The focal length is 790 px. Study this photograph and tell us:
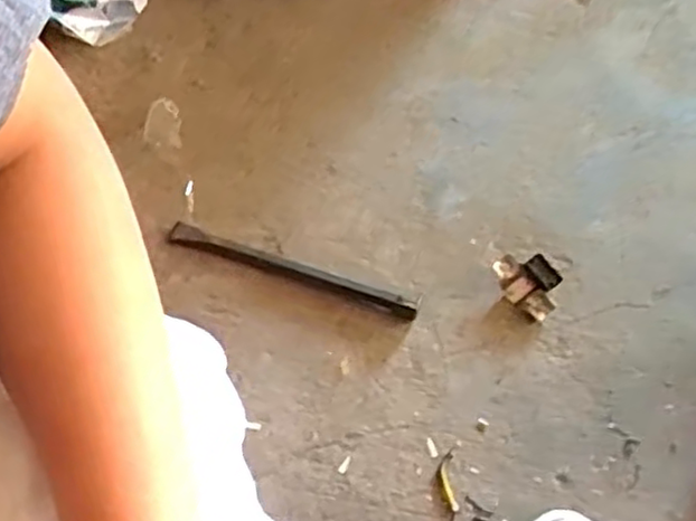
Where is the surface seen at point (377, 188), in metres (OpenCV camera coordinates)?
(0.032, -0.079, 0.876)

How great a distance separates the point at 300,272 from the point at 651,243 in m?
0.36

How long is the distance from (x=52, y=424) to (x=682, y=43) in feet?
2.97

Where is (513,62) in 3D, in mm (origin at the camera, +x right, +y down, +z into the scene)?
(195, -236, 962)

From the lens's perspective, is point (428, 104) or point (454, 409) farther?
point (428, 104)

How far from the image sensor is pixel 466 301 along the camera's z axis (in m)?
0.81

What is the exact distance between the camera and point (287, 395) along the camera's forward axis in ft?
2.50

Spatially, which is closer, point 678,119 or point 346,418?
point 346,418

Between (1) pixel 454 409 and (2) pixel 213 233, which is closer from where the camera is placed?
(1) pixel 454 409

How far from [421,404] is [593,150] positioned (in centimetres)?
35.2

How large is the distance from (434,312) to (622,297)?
18.6 centimetres

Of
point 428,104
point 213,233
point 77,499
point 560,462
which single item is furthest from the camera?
point 428,104

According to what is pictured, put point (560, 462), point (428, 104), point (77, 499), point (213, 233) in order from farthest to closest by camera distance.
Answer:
point (428, 104) > point (213, 233) > point (560, 462) > point (77, 499)

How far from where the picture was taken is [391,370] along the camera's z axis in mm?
776

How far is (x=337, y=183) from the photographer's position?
0.88 metres

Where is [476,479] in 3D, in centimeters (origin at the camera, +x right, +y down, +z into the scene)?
(11.5, 19.8, 72.3)

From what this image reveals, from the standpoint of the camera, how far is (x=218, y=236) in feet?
2.74

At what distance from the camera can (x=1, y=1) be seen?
248 mm

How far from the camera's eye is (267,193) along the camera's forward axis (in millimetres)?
868

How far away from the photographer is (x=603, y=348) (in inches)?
30.90

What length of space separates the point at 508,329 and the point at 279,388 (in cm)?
23.4

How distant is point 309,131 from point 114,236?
2.033ft

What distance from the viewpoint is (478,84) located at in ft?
3.12
